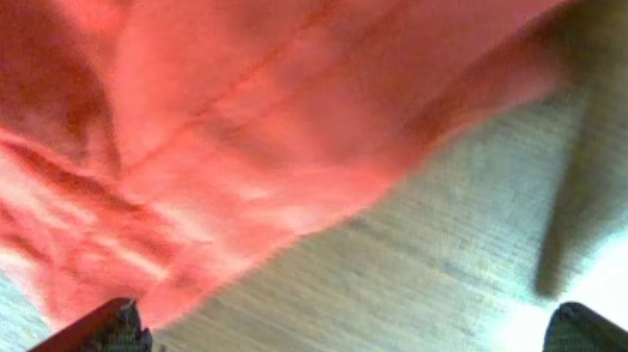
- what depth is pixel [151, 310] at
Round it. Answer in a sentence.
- The range from the camera to pixel [151, 310] is 0.13 m.
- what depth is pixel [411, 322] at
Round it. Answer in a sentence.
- The range from the camera to pixel [411, 322] is 0.12 m.
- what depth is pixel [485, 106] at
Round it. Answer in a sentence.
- The range from the camera to pixel [485, 106] is 0.09 m.
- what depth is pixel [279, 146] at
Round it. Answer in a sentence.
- The range from the camera to pixel [279, 146] is 0.10 m.
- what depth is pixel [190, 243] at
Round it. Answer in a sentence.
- The range from the camera to pixel [190, 243] is 0.12 m.
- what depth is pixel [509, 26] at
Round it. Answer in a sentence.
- The range from the camera to pixel [509, 26] is 0.08 m.
